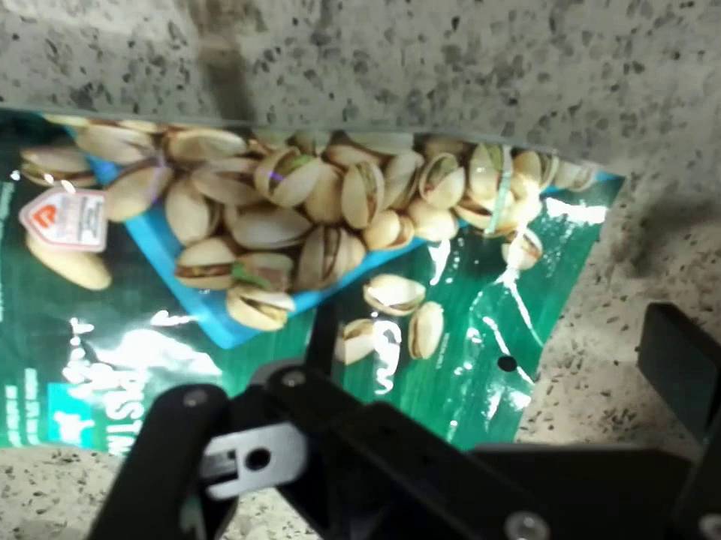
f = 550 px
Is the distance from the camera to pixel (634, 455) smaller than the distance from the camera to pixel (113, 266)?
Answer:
Yes
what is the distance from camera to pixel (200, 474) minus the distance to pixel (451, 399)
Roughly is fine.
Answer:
About -7 cm
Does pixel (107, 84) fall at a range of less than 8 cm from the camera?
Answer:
No
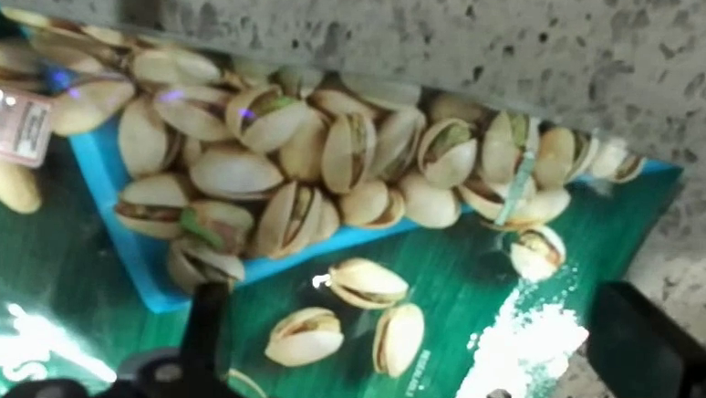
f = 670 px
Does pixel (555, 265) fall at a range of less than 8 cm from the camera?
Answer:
No
